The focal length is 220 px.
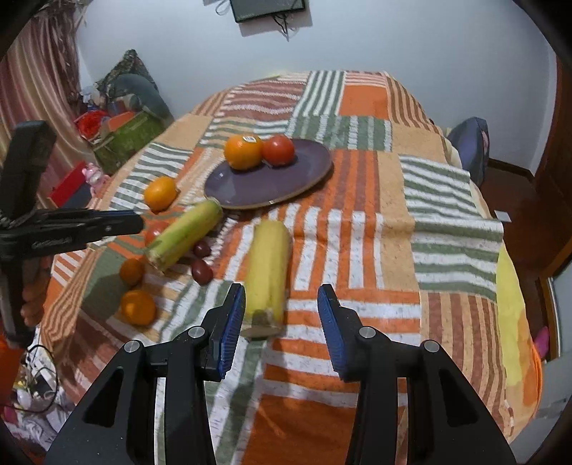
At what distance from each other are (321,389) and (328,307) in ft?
0.286

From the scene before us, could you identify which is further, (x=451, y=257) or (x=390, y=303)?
(x=451, y=257)

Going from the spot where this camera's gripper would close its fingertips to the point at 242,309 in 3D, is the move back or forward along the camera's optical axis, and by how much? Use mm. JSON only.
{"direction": "back", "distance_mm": 22}

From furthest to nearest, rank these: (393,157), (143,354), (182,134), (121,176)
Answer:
(182,134)
(121,176)
(393,157)
(143,354)

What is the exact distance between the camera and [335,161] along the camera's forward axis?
0.316 m

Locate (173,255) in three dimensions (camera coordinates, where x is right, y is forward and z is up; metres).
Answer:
(-0.110, 0.210, -0.019)

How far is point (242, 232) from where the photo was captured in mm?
251

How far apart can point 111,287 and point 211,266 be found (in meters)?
0.158

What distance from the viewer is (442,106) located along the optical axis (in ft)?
2.995

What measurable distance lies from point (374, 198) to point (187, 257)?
0.232 m

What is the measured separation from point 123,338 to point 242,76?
4.775 ft

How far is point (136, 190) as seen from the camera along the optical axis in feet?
1.273

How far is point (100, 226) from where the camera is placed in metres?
0.138

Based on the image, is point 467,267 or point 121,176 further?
point 121,176

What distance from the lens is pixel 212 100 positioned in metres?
0.516

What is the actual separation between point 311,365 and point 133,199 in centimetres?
44.1

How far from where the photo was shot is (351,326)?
0.080 m

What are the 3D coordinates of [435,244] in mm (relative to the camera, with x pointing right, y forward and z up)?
(165, 192, -8)

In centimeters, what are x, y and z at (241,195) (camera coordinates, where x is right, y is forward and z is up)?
(-5.4, 30.3, 5.8)

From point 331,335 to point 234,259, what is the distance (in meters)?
0.158

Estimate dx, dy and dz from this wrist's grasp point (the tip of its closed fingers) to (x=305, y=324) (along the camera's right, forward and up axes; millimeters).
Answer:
(19, 32, -31)

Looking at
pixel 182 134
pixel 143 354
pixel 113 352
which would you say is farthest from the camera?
pixel 182 134

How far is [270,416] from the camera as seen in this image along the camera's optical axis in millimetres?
118

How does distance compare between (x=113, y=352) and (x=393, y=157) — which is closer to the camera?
(x=113, y=352)

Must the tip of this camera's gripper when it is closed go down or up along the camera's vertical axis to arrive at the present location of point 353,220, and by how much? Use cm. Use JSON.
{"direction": "up", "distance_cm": 5.3}

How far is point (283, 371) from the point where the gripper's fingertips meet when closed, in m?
0.062

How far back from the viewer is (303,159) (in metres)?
0.332
